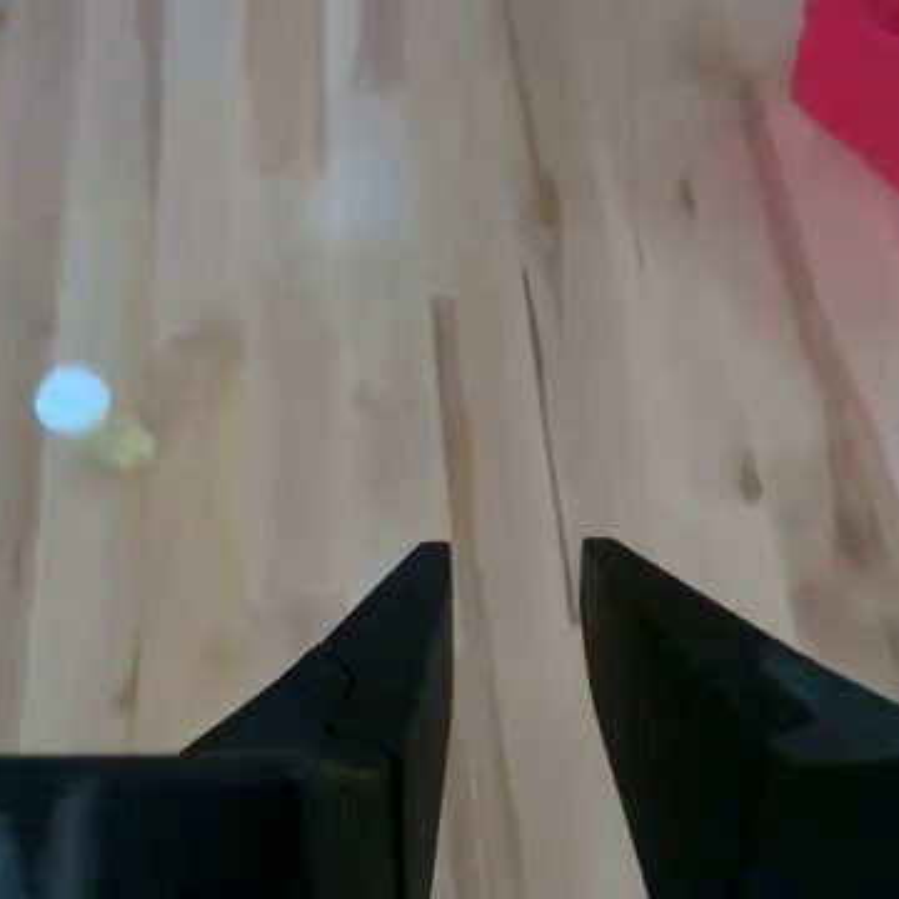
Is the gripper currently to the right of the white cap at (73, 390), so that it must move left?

yes

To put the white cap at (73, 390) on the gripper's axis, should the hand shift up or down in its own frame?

down

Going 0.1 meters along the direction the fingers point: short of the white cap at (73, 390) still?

yes

